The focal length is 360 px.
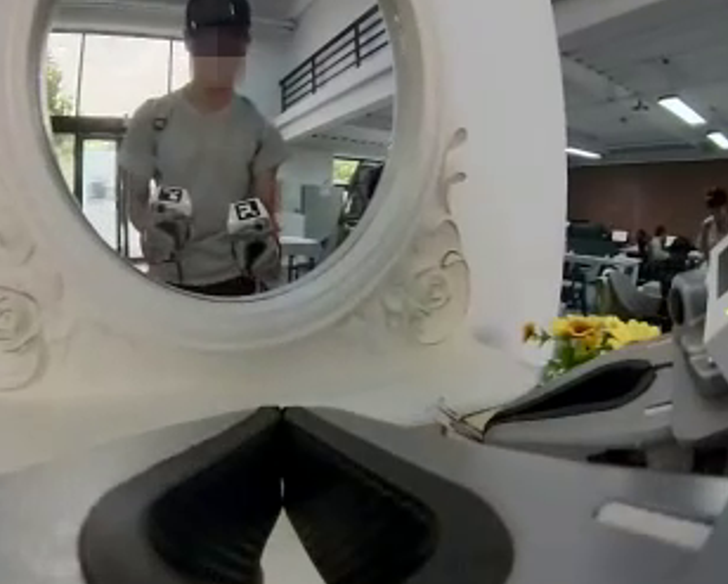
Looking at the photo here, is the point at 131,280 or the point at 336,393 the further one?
the point at 336,393

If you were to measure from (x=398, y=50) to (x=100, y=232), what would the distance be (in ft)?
1.45

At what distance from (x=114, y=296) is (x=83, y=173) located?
133 mm

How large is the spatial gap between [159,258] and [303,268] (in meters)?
0.17

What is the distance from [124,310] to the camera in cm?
29.7

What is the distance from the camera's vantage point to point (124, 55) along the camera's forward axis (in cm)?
27.2

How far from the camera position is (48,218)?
238 mm

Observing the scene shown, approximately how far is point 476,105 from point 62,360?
2.065ft

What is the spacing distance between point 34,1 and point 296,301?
1.394 feet

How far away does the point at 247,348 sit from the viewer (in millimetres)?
373

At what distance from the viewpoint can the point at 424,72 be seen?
425 mm

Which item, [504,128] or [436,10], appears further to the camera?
[504,128]

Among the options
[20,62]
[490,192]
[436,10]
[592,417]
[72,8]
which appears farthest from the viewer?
[490,192]

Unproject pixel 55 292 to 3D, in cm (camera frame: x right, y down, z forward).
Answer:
(-29.0, 0.9, 26.2)

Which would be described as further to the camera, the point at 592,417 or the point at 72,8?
the point at 72,8

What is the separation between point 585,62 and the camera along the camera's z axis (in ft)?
9.51

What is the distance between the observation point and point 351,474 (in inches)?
3.15

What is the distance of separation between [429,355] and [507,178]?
31.3 cm

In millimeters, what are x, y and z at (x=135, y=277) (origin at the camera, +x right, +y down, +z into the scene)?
(-223, -9, 306)

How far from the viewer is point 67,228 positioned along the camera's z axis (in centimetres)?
24.9

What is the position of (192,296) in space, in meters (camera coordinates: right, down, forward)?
(-0.181, 0.009, 0.352)

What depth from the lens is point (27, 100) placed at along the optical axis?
0.658 ft

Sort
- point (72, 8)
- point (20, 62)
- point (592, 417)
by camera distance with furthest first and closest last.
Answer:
1. point (72, 8)
2. point (20, 62)
3. point (592, 417)
